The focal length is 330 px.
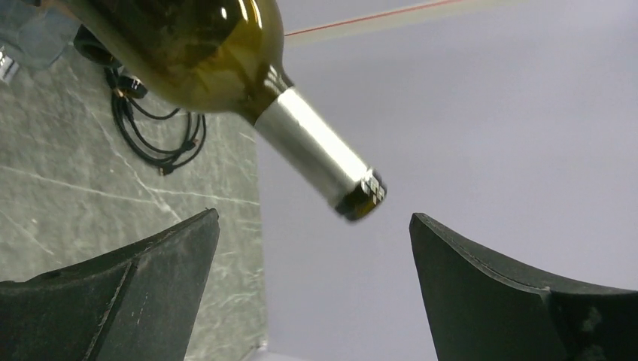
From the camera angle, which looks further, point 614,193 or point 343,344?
point 343,344

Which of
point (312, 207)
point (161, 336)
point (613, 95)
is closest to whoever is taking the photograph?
point (161, 336)

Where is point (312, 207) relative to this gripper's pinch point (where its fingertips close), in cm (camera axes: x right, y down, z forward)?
(-2.2, 4.7, 59.2)

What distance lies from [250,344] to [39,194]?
1.813 feet

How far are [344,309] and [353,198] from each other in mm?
646

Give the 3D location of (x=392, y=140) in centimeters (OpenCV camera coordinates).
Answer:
(13.7, -7.9, 66.3)

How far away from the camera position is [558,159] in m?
0.562

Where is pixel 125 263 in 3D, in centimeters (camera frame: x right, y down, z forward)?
(-5.4, 2.3, 8.7)

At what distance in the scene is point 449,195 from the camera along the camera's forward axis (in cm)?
63.2

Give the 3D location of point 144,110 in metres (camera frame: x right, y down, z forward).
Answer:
(-0.269, -0.101, 0.483)

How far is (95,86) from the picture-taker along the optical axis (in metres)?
0.431

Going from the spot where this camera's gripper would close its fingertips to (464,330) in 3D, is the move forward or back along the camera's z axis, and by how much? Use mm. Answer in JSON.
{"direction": "back", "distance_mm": 58}

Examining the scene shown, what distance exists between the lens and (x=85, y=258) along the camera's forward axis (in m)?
0.419

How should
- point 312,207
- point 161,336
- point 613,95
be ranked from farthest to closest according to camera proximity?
point 312,207 > point 613,95 > point 161,336

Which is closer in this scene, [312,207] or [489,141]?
[489,141]

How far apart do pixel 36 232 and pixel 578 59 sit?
0.817 metres

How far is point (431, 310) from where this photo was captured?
11.9 centimetres

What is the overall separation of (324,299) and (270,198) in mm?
267

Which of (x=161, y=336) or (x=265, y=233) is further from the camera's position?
(x=265, y=233)

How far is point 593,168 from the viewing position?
54.5cm

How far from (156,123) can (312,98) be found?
0.326m

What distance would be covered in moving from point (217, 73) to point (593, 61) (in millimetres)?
648

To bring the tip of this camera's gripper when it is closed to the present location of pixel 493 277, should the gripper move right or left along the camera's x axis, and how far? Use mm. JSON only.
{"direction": "right", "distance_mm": 45}

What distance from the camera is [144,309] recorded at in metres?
0.091

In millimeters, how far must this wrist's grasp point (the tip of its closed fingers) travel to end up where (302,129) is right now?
41

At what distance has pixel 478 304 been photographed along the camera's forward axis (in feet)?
0.272

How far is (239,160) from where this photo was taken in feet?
2.351
